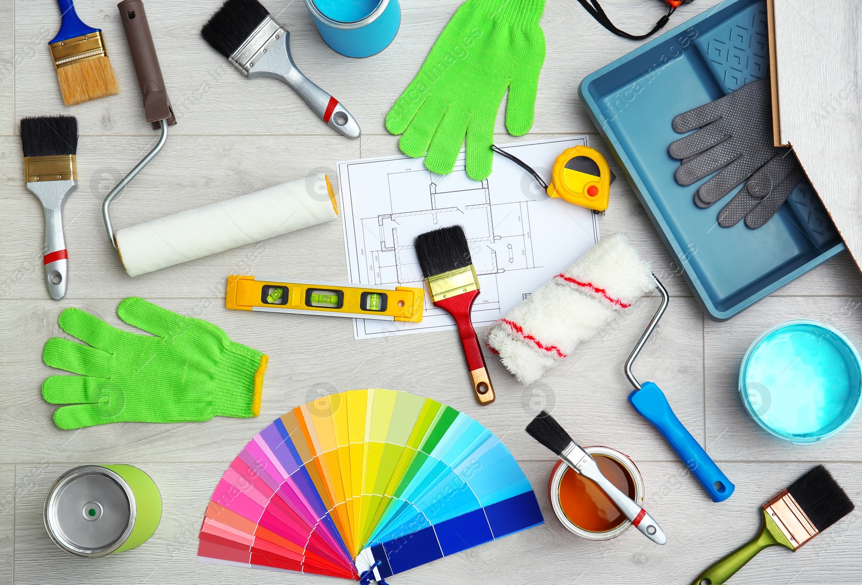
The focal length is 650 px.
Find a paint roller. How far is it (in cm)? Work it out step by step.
Position in the image: (589, 317)
Opposite edges: (550, 280), (731, 493)
Size in the image = sqrt((731 - 550)^2 + (493 - 280)^2) = 280 px
True size ≈ 29.1 cm
Depth = focal length * true size / size in the image = 650 * 29.1 / 280 = 67.6 cm
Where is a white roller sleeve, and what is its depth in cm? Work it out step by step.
Position in the image: (225, 225)
Opposite edges: (120, 254), (334, 196)
Size in the image = sqrt((334 - 120)^2 + (254 - 196)^2) = 222 px
True size ≈ 23.5 cm
Depth = focal length * true size / size in the image = 650 * 23.5 / 222 = 68.8 cm
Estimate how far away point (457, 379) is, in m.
0.716
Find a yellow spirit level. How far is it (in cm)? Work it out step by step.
Position in the image: (327, 298)
Opposite edges: (228, 291), (422, 305)
Size in the image = sqrt((422 - 228)^2 + (305 - 291)^2) = 195 px
True size ≈ 21.2 cm
Depth = focal length * true size / size in the image = 650 * 21.2 / 195 = 70.7 cm
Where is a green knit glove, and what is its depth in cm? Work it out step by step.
Position in the image: (149, 369)
Opposite edges: (46, 362), (263, 374)
Size in the image = sqrt((263 - 46)^2 + (374 - 362)^2) = 217 px
True size ≈ 24.0 cm
Depth = focal length * true size / size in the image = 650 * 24.0 / 217 = 71.9 cm
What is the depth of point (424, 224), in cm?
72.2
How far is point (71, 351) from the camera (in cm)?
71.5
